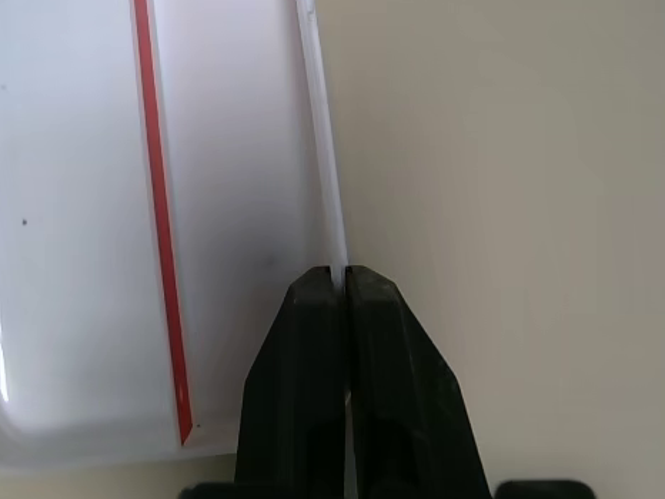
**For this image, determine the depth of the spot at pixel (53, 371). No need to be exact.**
The spot at pixel (53, 371) is at a depth of 12 centimetres.

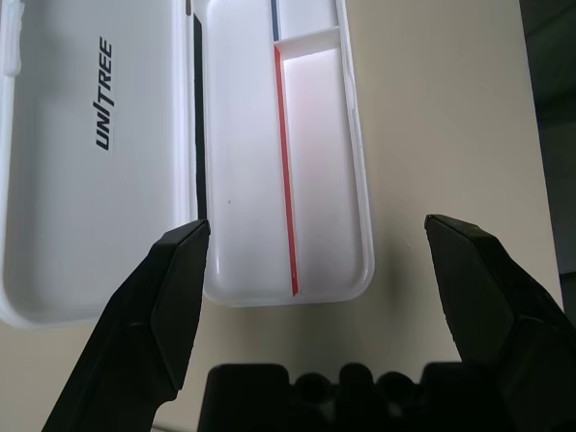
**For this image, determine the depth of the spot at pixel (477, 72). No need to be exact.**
The spot at pixel (477, 72) is at a depth of 19 centimetres.

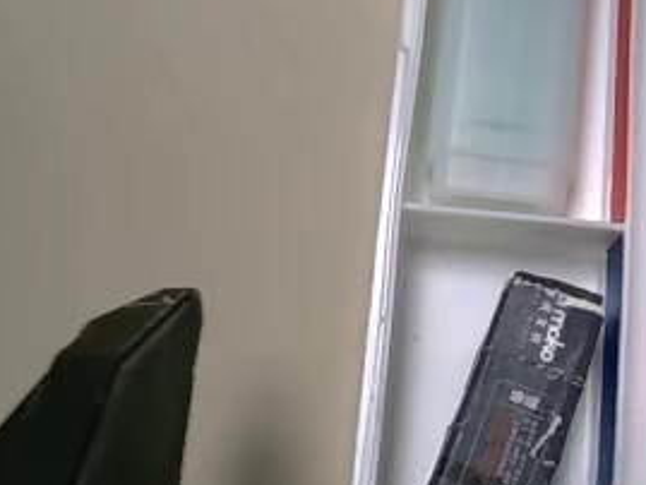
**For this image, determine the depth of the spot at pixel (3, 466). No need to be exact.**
The spot at pixel (3, 466) is at a depth of 9 centimetres.

